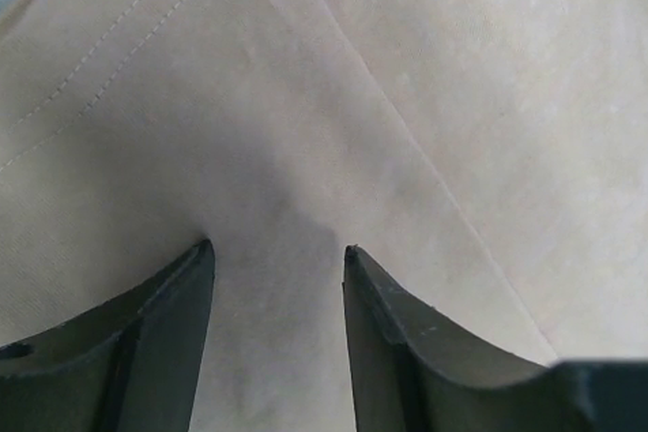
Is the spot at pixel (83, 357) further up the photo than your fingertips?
no
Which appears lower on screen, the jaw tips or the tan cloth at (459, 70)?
the jaw tips
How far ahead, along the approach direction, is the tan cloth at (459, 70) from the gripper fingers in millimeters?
roughly 52 millimeters
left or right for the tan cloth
right
